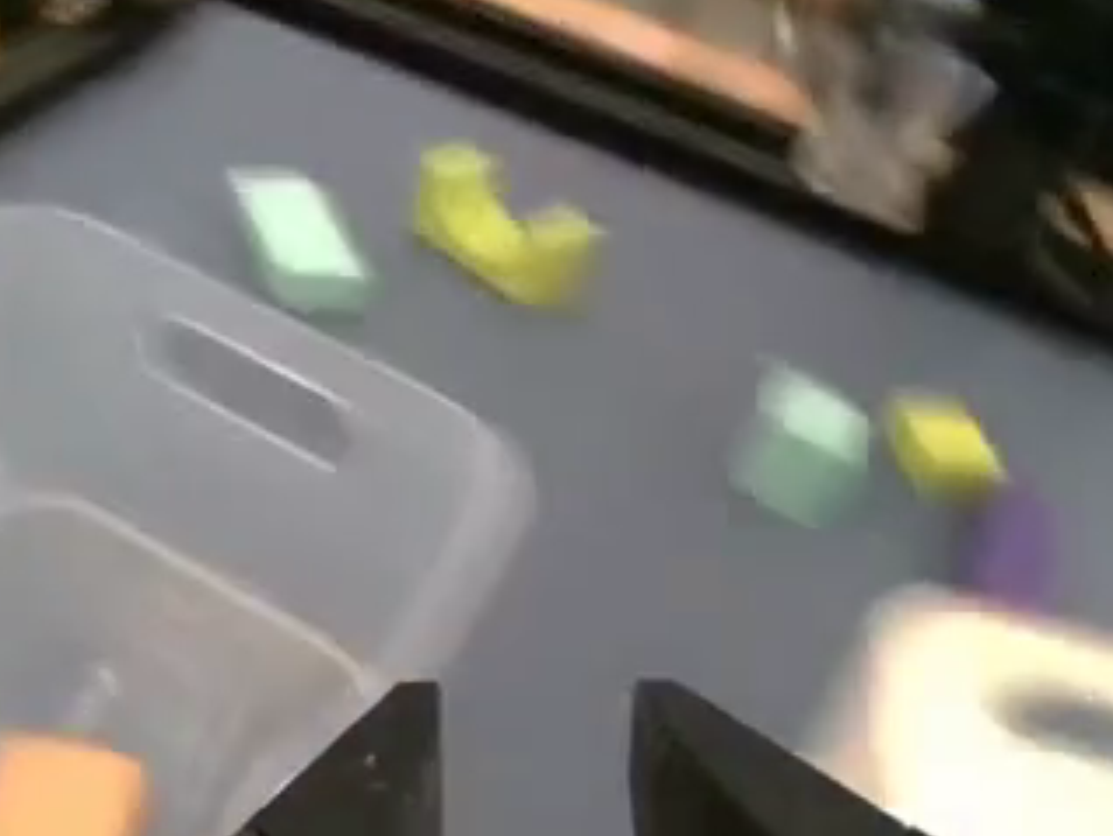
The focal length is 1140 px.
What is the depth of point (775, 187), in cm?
49.9
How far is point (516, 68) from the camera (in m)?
0.515
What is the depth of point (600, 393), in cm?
38.8
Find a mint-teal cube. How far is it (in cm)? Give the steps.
Position in the image: (806, 449)
Endpoints: (774, 507), (831, 392)
Span in the image = sqrt((831 - 774)^2 + (507 - 392)^2) = 128 px
Real span ≈ 4.1 cm
Distance from the camera = focal length * real span / span in the image = 1140 * 4.1 / 128 = 36.5 cm
